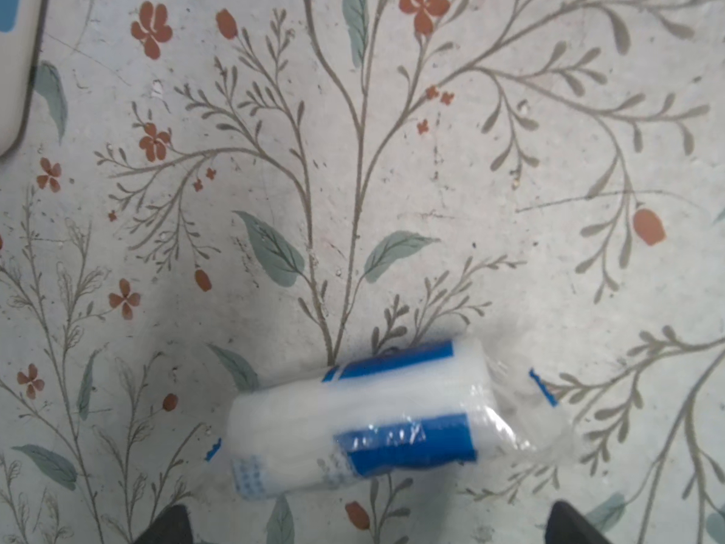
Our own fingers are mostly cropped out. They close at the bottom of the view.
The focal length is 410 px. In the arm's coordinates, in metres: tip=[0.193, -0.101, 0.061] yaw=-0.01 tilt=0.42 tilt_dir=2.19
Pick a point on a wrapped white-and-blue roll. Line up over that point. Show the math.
Wrapped white-and-blue roll: pixel (352, 422)
Going straight down, the gripper lands at: (384, 472)
Gap right in the image ≈ -0.010 m
Gap up in the image ≈ 0.012 m
Image right, in the arm's axes = (cos(yaw), sin(yaw)) = (cos(-0.01), sin(-0.01)) = (1.000, -0.010)
Image up, in the arm's axes = (-sin(yaw), cos(yaw)) = (0.010, 1.000)
Move = gap right × image right + gap up × image up = -0.010 × (1.000, -0.010) + 0.012 × (0.010, 1.000) = (-0.010, 0.012) m
Goal = tip + move = (0.193, -0.101) + (-0.010, 0.012) = (0.183, -0.089) m
Length of the move = √((-0.010)² + 0.012²) = 0.016 m
Already lined up (within 0.02 m)? 0.016 < 0.02, so yes
